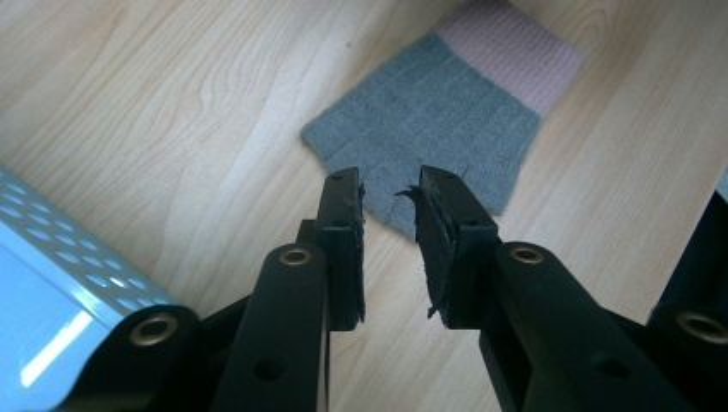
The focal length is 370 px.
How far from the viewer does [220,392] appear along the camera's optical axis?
0.156ft

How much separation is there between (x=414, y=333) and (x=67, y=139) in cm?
21.7

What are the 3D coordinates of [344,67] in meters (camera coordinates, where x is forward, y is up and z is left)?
(0.226, 0.084, 0.012)

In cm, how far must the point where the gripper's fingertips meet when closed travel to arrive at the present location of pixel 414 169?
10.1

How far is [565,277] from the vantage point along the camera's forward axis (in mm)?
68

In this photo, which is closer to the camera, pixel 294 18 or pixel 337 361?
pixel 337 361

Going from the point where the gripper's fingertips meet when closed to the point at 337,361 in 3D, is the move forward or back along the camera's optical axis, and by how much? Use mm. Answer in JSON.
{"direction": "forward", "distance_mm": 80}

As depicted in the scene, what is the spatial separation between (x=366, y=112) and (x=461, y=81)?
0.059 meters

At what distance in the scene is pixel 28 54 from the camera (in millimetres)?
213

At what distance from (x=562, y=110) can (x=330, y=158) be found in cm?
14.8

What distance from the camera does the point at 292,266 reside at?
7.3cm

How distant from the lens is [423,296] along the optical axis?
202 millimetres

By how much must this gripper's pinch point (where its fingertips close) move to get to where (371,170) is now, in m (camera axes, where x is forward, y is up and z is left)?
(0.096, 0.022, 0.006)

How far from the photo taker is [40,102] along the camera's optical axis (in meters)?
0.207

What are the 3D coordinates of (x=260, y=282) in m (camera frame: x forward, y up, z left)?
(0.068, -0.014, 0.019)

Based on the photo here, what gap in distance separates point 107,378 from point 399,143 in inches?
7.07

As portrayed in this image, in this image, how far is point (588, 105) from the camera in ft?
0.767

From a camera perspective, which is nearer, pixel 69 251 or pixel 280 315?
pixel 280 315

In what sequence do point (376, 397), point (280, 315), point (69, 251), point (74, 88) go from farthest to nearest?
point (74, 88) → point (376, 397) → point (69, 251) → point (280, 315)

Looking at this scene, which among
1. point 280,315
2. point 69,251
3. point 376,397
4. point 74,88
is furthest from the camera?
point 74,88

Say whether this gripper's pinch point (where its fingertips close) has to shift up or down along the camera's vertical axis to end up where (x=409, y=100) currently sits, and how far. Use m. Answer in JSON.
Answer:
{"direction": "up", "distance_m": 0.063}

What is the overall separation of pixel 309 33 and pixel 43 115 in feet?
0.516

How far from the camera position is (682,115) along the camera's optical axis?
0.238 m

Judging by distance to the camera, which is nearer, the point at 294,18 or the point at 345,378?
the point at 345,378

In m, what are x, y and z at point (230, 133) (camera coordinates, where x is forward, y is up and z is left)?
(0.212, 0.042, 0.076)

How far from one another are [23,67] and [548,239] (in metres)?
0.316

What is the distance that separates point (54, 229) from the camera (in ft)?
0.519
